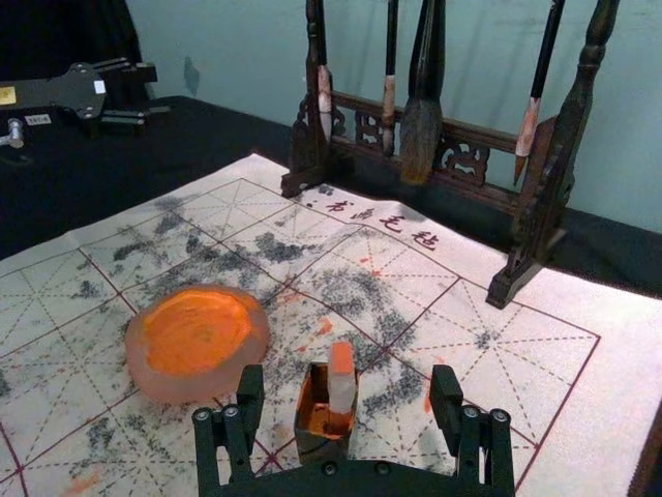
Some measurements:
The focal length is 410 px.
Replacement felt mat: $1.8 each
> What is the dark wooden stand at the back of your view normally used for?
It is normally used for hanging up brushes.
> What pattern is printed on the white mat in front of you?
It has a grid of dark red lines with dashed guide lines crossing inside the squares.
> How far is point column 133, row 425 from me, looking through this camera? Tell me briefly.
Estimated at 23.8 centimeters.
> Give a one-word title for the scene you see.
Calligraphy
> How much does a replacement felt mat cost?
A replacement felt mat costs $1.8.
